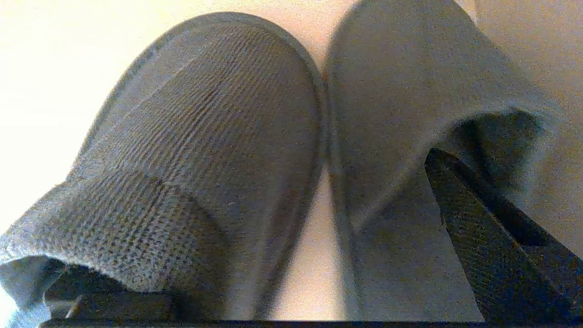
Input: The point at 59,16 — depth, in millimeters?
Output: 136
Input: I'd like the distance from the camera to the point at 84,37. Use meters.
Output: 0.137
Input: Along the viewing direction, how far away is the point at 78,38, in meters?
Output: 0.137
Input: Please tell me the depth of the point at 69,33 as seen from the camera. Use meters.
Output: 0.136
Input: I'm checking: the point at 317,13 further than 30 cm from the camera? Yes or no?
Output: no
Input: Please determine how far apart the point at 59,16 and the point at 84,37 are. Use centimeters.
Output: 1.4
